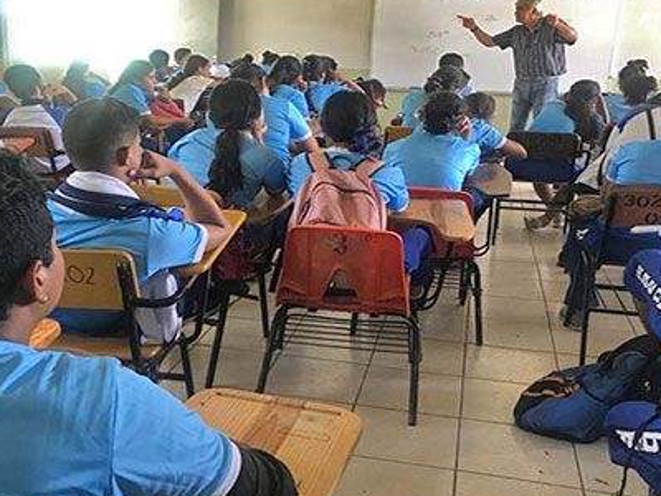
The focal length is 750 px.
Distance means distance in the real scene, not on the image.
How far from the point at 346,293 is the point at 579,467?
0.91 meters

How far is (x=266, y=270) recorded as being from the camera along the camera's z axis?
3.11 metres

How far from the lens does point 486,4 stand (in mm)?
8433

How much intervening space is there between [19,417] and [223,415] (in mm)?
540

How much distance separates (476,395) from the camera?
2860 mm

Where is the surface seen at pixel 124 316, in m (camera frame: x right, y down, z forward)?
(-0.55, 0.19, 1.98)

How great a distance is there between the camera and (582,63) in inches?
329

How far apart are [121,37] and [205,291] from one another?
717cm

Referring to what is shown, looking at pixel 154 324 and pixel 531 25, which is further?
pixel 531 25

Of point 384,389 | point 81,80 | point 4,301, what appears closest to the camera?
point 4,301

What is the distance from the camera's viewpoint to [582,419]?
8.31ft

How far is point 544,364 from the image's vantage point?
10.3ft

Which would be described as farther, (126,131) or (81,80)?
(81,80)

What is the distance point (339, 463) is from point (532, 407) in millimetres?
1708

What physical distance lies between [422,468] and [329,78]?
17.7ft

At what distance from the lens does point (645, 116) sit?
3.84 meters

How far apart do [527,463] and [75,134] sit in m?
1.70

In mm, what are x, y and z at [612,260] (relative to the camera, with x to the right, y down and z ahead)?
(1125, 48, 3097)

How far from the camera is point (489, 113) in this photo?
4.76 meters

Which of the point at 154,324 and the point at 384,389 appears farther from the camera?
the point at 384,389

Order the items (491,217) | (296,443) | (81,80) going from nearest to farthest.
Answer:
(296,443)
(491,217)
(81,80)

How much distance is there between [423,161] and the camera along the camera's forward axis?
3407 millimetres

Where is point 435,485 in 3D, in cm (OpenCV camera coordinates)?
(31, 71, 228)
